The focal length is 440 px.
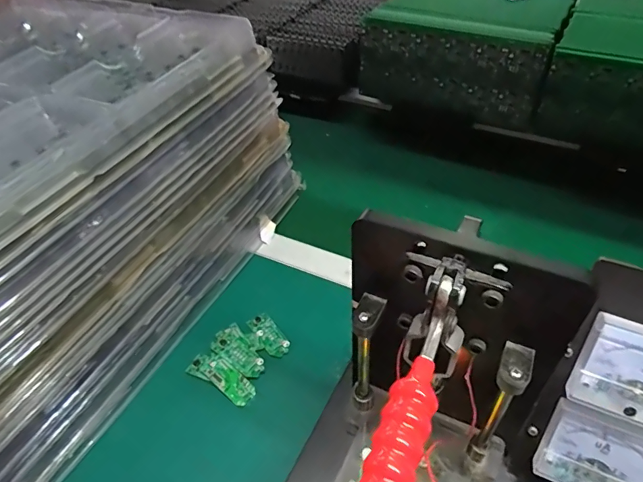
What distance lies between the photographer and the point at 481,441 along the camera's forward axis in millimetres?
280

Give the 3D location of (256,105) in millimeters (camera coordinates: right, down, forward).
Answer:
(-70, -149, 491)

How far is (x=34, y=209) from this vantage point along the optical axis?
318 mm

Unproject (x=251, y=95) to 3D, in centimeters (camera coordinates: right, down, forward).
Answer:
(-7.4, -15.6, 47.9)

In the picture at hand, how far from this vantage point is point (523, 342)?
0.780 feet

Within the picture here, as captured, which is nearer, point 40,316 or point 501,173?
point 40,316

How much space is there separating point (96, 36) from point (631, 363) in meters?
0.600

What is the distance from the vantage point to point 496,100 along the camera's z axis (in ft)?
2.320

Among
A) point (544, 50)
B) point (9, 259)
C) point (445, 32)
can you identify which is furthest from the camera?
point (445, 32)

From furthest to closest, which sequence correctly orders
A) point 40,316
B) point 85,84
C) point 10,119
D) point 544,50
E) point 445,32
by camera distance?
1. point 445,32
2. point 544,50
3. point 85,84
4. point 10,119
5. point 40,316

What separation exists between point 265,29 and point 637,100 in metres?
0.659

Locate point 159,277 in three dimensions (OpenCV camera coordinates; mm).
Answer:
(-157, 35, 442)

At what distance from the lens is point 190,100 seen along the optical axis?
410mm

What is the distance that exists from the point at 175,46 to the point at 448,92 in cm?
44.3

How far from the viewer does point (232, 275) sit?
0.541 m

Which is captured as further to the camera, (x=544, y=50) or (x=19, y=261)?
(x=544, y=50)

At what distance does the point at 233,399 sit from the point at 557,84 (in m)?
0.614

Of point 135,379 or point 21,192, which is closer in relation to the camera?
point 21,192

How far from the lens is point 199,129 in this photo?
1.410ft

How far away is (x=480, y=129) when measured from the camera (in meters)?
0.742

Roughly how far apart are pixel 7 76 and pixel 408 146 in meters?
0.581

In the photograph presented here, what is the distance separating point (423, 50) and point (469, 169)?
216mm

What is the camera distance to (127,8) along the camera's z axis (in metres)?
0.542
